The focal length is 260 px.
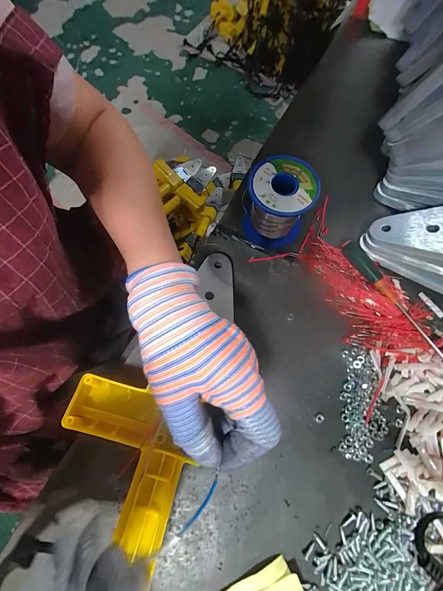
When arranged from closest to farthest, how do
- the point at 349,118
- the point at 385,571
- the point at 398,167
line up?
the point at 385,571 → the point at 398,167 → the point at 349,118

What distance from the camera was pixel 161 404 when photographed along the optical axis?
0.155 m

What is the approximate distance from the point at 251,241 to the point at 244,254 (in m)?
0.018

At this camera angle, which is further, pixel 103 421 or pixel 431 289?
pixel 431 289

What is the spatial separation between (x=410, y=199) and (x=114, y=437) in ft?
1.242

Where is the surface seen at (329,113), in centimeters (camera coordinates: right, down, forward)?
(19.8, -33.3, 47.9)

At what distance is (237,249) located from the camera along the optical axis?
0.288 meters

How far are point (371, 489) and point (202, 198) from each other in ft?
3.133

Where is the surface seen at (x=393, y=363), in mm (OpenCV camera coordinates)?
(166, 65, 252)

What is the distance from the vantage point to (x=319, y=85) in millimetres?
420

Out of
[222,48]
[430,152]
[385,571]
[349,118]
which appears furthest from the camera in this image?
[222,48]

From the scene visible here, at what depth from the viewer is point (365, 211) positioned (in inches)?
12.67

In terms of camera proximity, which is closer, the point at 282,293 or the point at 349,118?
the point at 282,293

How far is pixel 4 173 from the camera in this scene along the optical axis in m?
0.160

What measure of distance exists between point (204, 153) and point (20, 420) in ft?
4.646

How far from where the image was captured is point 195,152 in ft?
4.568

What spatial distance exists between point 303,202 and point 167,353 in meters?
0.180

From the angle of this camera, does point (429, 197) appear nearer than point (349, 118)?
Yes

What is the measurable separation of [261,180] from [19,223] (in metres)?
0.193

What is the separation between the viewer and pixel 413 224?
0.249 metres

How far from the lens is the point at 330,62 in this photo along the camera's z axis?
0.370m

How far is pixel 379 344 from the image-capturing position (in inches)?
10.02

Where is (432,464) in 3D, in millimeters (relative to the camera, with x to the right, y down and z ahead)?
(181, 144, 223)
